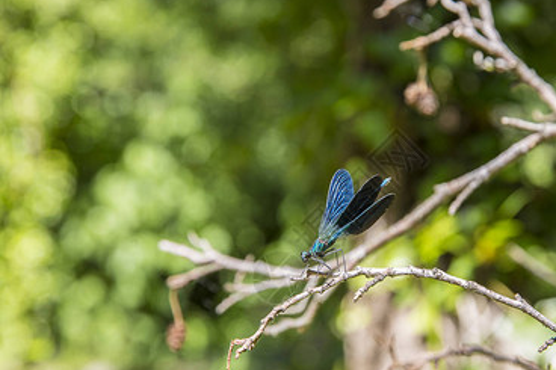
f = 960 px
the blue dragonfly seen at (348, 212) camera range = 39 centimetres.
